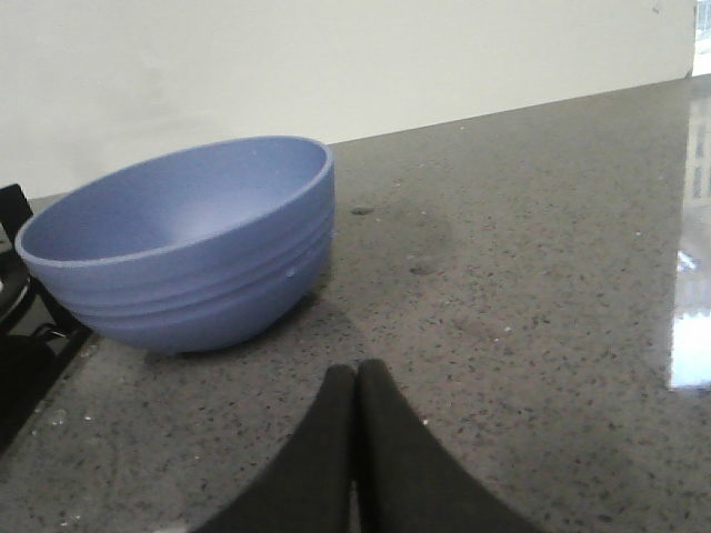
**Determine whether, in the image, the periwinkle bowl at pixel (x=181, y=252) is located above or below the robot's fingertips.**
In the image, the periwinkle bowl at pixel (x=181, y=252) is above the robot's fingertips.

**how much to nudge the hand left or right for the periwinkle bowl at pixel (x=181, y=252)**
Something like 6.4 cm to the left.

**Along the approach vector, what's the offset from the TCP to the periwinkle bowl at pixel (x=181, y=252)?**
Around 8.8 cm forward.

